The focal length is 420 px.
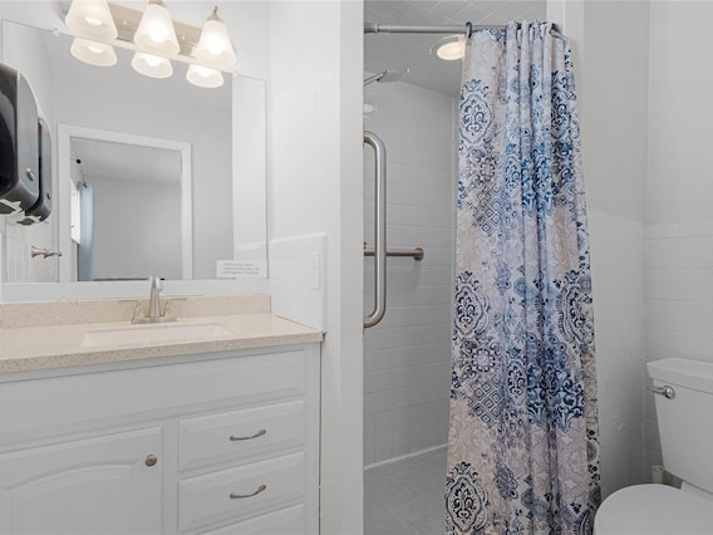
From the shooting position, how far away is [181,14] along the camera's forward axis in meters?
1.77

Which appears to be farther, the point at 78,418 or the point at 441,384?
the point at 441,384

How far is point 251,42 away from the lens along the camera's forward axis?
192cm

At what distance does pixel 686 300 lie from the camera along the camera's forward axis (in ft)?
5.22

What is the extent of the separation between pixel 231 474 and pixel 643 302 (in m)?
1.66

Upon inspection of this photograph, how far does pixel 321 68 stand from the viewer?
1400mm

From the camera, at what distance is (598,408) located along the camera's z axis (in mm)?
1500

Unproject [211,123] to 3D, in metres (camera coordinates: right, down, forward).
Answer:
(-0.64, -0.64, 1.86)

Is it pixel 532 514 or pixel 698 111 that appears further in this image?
pixel 698 111

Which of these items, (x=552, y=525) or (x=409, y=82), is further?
(x=409, y=82)

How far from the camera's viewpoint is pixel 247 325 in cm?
156

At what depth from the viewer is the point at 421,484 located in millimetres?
2229

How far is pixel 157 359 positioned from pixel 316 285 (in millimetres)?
522

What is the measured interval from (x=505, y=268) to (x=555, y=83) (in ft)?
2.01

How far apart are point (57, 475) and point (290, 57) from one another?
5.20 feet

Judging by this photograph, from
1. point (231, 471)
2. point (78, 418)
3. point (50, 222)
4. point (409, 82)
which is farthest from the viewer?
point (409, 82)

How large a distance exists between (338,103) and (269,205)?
76 cm

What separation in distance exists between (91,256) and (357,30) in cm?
128

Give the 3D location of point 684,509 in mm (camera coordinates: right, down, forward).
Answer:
(932, 687, 1214)

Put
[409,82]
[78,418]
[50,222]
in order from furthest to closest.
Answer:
[409,82] > [50,222] > [78,418]

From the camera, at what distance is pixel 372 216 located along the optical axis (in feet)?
7.78

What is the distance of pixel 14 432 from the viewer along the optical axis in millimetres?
994

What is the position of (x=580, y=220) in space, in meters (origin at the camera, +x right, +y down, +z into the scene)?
(0.71, -0.15, 1.35)
